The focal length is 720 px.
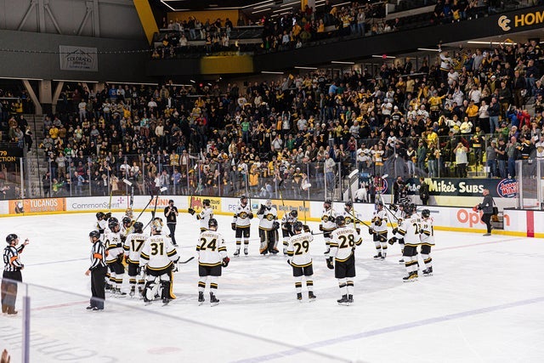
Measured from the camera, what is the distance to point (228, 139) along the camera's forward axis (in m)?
33.8

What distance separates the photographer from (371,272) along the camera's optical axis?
15.2 m

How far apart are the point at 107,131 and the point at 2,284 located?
101 ft

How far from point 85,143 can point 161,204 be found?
552 cm

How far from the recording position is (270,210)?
58.1ft

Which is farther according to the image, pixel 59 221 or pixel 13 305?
pixel 59 221

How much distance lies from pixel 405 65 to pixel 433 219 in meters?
10.3

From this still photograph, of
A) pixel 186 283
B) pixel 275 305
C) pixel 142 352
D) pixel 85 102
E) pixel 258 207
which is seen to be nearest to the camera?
pixel 142 352

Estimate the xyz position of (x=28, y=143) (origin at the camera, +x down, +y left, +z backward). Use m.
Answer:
(-1.81, 11.52, -34.00)

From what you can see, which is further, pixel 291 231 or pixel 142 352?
pixel 291 231

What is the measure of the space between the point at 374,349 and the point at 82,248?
12521 mm

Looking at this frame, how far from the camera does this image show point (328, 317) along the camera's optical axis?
36.0 ft

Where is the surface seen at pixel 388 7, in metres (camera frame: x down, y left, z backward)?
(-7.87, -5.24, -32.47)

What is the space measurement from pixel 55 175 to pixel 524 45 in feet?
64.1

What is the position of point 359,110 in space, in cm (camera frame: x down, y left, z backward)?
(-287, -357, -2919)

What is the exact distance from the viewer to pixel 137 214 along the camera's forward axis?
30.4 m

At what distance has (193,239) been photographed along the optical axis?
21578mm

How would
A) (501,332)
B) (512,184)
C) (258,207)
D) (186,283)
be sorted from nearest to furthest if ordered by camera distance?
(501,332) → (186,283) → (512,184) → (258,207)

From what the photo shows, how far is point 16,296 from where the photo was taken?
5.25 metres

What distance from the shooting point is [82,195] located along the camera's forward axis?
3123cm

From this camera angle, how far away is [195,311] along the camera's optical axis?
1173 cm

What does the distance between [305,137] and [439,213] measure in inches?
340

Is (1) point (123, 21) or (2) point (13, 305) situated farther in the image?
(1) point (123, 21)
